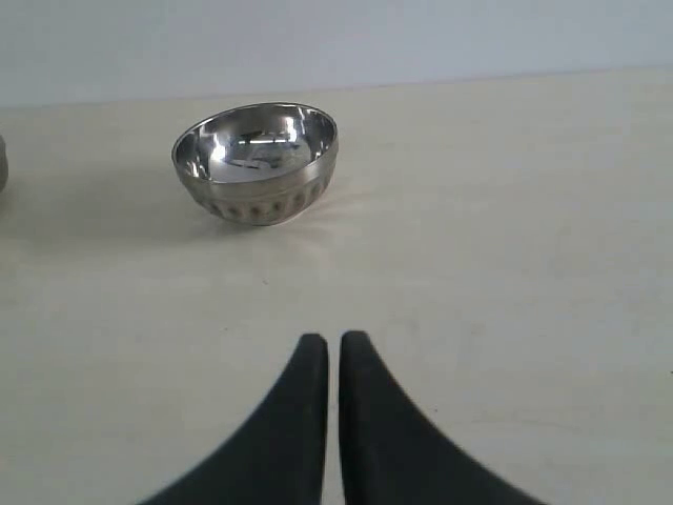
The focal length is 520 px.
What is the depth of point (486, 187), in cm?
45.4
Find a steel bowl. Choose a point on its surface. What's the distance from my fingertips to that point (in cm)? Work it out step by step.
Where the fingertips would meet: pixel (332, 368), depth ≈ 12.0 cm
Steel bowl: pixel (253, 163), depth ≈ 47.7 cm
Ahead = object depth − fingertip depth = 47.7 − 12.0 = 35.7 cm
Right of the fingertips ≈ -7.4 cm
Down from the fingertips ≈ -9.4 cm
Total distance = √(ahead² + right² + down²) = √(35.7² + (-7.4)² + (-9.4)²) = 37.7 cm
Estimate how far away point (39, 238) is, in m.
0.46
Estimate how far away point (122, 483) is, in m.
0.28
